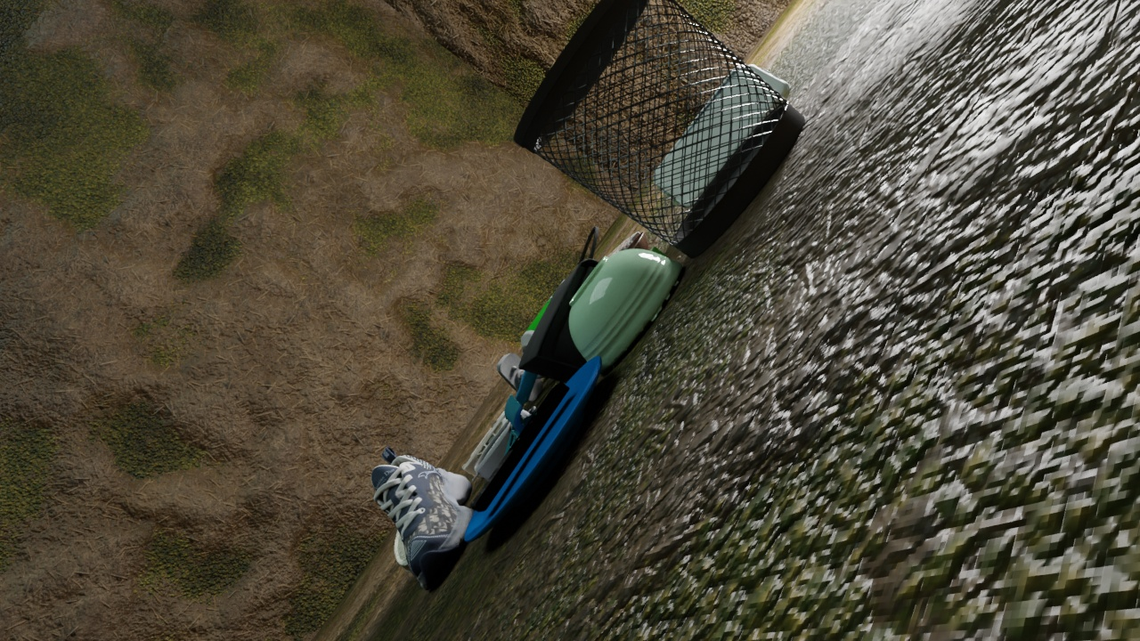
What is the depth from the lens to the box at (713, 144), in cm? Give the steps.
Opposite edges: (770, 73), (666, 195)
Real span across the line of sight ≈ 22.2 cm
Span in pixels = sqrt((770 - 666)^2 + (195 - 73)^2) = 160 px
Focal length ≈ 820 px
Distance from the camera = focal length * real span / span in pixels = 820 * 22.2 / 160 = 113.8 cm
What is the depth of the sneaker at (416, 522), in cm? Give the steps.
Opposite edges: (424, 461), (424, 589)
Real span across the line of sight ≈ 16.3 cm
Span in pixels = 589 - 461 = 128 px
Distance from the camera = focal length * real span / span in pixels = 820 * 16.3 / 128 = 104.4 cm
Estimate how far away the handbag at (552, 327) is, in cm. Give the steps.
Opposite edges: (597, 228), (521, 368)
Real span across the line of sight ≈ 20.5 cm
Span in pixels = sqrt((597 - 521)^2 + (368 - 228)^2) = 159 px
Distance from the camera = focal length * real span / span in pixels = 820 * 20.5 / 159 = 105.7 cm
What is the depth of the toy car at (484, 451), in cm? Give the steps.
Opposite edges: (510, 423), (473, 475)
Real span across the line of sight ≈ 10.0 cm
Span in pixels = sqrt((510 - 473)^2 + (475 - 423)^2) = 64 px
Distance from the camera = focal length * real span / span in pixels = 820 * 10.0 / 64 = 128.1 cm
